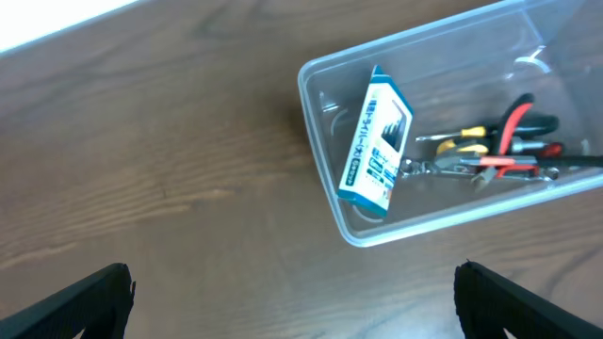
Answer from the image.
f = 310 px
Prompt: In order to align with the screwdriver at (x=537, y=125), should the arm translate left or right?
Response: Right, no doubt.

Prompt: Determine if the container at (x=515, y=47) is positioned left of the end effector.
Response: Nope.

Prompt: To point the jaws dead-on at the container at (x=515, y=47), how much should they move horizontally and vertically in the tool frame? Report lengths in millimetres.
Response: Move 258mm right and 44mm up.

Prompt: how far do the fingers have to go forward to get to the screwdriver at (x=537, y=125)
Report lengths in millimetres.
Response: Close to 247mm.

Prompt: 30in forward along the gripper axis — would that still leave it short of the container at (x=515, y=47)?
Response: Nope.

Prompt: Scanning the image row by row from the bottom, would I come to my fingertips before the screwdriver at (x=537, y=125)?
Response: Yep.

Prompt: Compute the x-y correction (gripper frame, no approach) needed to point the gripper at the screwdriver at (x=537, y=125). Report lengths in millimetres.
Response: Go 255mm right and 30mm down.

